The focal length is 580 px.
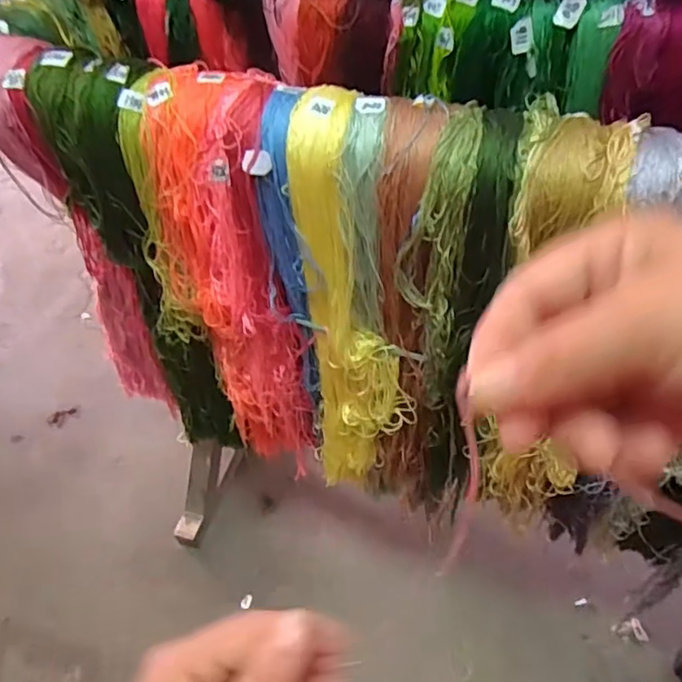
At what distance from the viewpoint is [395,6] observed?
57.7 centimetres

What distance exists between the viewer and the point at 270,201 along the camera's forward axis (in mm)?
533

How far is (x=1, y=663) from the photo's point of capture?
118.3cm

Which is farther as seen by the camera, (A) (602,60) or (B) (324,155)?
(A) (602,60)

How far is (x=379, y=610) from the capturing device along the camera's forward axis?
1.130 meters

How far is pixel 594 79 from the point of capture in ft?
1.831

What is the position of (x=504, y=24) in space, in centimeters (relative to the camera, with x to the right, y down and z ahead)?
(15.3, -29.6, 54.6)

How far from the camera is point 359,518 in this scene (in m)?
1.208

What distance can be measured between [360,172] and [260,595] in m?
1.069

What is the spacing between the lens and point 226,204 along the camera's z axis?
0.545 metres

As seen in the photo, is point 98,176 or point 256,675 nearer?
point 256,675

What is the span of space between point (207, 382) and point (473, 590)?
0.731 meters

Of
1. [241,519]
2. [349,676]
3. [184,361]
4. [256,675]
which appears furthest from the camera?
[241,519]

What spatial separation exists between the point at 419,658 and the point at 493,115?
39.27 inches

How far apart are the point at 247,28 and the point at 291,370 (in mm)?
376

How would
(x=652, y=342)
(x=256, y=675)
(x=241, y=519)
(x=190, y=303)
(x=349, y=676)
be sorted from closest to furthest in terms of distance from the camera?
(x=652, y=342) → (x=256, y=675) → (x=190, y=303) → (x=349, y=676) → (x=241, y=519)

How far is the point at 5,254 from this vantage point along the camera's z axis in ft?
6.235

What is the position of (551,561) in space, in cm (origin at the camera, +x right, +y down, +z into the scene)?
(44.1, 46.2, 122.7)

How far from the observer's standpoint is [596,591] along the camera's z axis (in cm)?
119.5

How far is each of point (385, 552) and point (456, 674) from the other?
9.93 inches

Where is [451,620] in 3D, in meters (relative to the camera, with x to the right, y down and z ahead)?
(0.217, 0.549, 1.149)

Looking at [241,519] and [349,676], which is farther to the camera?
[241,519]

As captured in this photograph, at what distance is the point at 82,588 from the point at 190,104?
1124 mm
